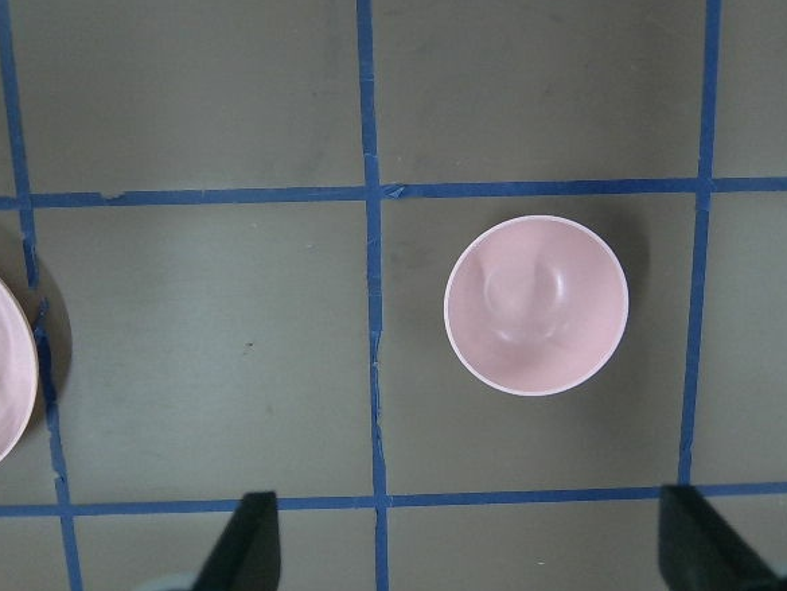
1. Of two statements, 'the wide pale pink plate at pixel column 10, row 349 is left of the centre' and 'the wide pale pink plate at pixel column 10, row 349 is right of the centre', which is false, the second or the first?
the second
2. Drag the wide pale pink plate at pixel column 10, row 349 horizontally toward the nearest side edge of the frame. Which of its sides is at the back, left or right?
right
